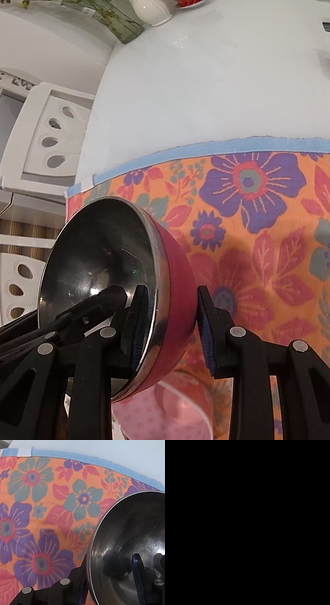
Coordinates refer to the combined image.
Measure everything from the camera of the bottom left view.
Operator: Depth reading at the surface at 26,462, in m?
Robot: 0.24m.
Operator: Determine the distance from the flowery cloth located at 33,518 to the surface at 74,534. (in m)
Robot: 0.08m.
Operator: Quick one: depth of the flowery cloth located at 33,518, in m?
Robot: 0.22m.
